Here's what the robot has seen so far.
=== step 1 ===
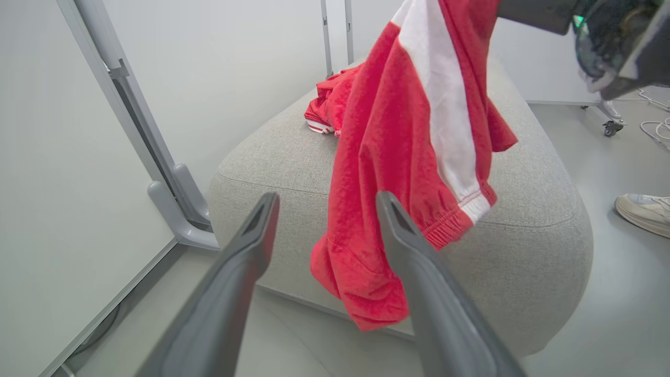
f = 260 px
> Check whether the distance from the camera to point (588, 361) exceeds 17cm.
yes
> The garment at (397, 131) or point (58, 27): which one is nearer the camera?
the garment at (397, 131)
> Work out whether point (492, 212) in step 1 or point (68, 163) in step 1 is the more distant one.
point (68, 163) in step 1
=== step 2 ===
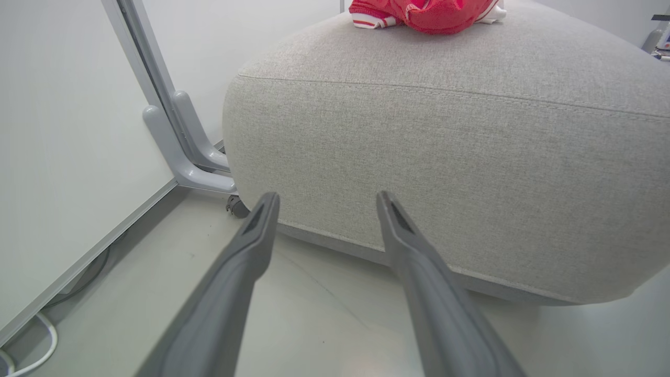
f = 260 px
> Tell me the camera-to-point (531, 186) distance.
22.5cm
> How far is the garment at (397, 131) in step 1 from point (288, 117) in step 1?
38.4cm
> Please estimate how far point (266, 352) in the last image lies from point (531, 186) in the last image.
39.8cm
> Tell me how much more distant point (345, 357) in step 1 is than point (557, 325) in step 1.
18.4cm
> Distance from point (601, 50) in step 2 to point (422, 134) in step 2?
20.2cm
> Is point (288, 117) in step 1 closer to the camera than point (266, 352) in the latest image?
no
